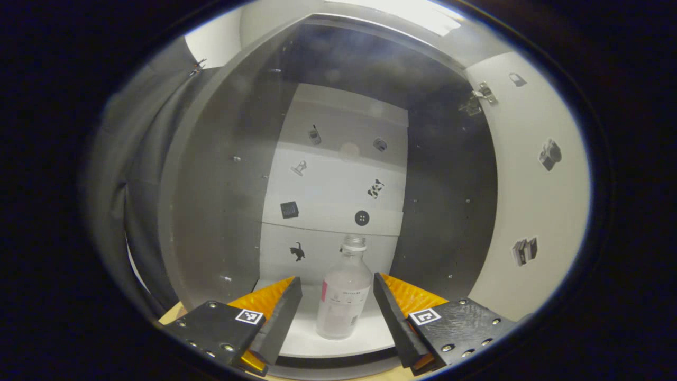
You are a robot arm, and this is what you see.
Determine whether the point at 262,155 is positioned at a distance of less than 15 centimetres from the camera. Reply YES or NO.
NO.
In this picture, how far from the camera is the point at 378,126 (cm)? Reply in plain English.
It's roughly 45.8 centimetres from the lens.
Please tell me the depth of the point at 325,125 as seen from the camera. In cm, please. Reply in plain English.
Maybe 42.3 centimetres.
For this image, is the point at 374,106 less than 22 centimetres away from the camera? Reply YES or NO.
NO.
